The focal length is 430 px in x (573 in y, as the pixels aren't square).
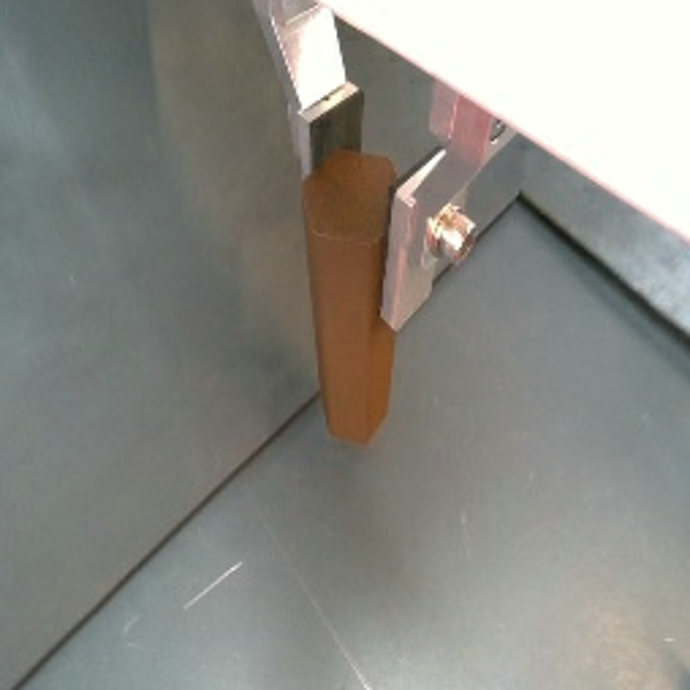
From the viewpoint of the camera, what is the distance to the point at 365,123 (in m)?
0.236

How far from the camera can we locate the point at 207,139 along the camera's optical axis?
7.53 inches

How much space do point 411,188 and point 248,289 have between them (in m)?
0.114

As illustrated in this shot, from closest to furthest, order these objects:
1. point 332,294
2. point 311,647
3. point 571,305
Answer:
point 332,294, point 311,647, point 571,305

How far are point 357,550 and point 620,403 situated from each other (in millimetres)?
172

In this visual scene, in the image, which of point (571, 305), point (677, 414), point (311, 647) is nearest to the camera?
point (311, 647)

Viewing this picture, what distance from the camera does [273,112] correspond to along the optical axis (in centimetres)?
20.7

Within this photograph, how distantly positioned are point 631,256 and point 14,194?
338 millimetres

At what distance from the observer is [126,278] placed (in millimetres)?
178

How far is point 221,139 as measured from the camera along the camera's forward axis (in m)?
0.195

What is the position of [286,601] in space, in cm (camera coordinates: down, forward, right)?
(9.0, 19.6, -2.7)

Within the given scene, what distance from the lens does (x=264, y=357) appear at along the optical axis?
0.215 meters

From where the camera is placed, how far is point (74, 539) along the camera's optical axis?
0.176 m

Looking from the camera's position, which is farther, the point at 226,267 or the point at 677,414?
the point at 677,414

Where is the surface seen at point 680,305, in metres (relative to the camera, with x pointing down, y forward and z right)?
(-0.019, 0.270, 0.212)

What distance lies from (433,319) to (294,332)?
0.095 metres

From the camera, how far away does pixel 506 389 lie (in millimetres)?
253

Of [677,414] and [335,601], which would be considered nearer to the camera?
[335,601]

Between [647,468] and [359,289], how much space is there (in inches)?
7.97

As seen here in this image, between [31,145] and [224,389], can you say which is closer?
[31,145]

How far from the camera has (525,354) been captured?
265 mm

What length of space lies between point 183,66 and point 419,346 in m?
0.167

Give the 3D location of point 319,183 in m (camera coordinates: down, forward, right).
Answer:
(-0.039, 0.137, -0.008)
